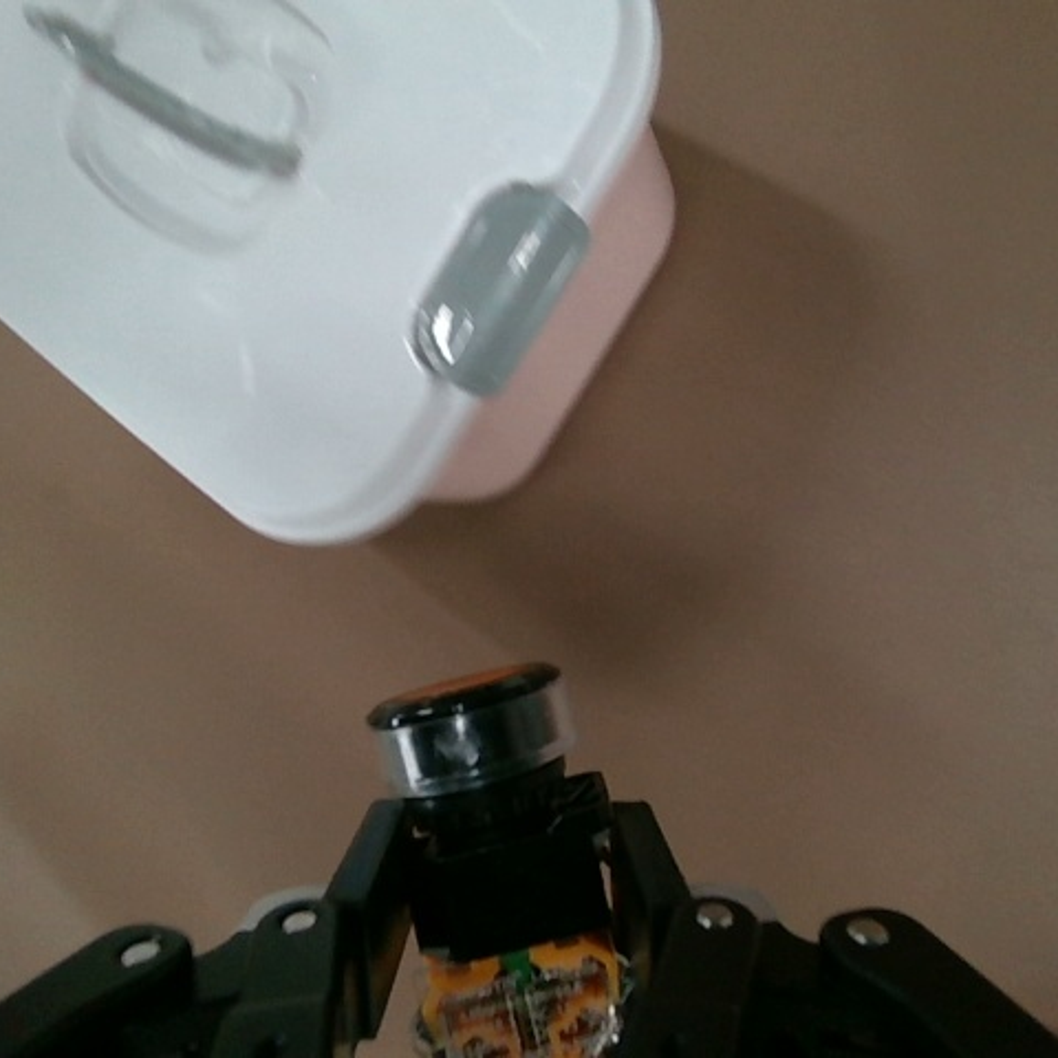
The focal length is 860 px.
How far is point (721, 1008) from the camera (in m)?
0.093
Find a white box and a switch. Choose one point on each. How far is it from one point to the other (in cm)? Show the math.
White box: at (276, 265), depth ~ 30.2 cm
Switch: at (477, 741), depth ~ 13.6 cm
Difference across the image ~ 15.6 cm
Depth difference = 30.2 - 13.6 = 16.6 cm
Total distance = sqrt(difference across the image**2 + depth difference**2) = sqrt(15.6**2 + 16.6**2) = 22.8 cm
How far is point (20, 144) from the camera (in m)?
0.352
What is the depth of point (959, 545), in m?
0.359
